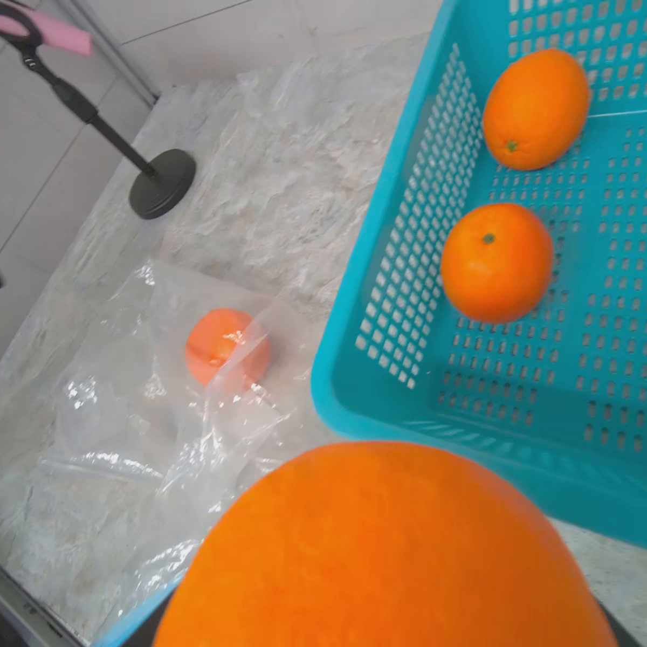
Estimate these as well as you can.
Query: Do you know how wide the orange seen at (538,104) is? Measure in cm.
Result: Roughly 7 cm
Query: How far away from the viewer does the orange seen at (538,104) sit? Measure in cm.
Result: Roughly 27 cm
